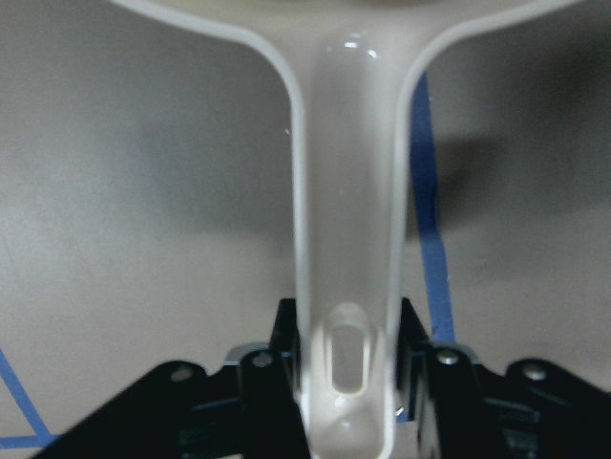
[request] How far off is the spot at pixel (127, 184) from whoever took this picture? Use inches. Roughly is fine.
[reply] ~8 inches
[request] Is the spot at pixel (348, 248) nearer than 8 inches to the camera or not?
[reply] yep
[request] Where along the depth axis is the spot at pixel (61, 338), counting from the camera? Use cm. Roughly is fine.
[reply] ~23 centimetres
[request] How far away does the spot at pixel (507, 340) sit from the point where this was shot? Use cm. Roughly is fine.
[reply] ~20 centimetres
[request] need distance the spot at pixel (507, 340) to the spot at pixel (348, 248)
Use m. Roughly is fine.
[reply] ~0.09 metres
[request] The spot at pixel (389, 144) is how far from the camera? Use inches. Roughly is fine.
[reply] ~6 inches
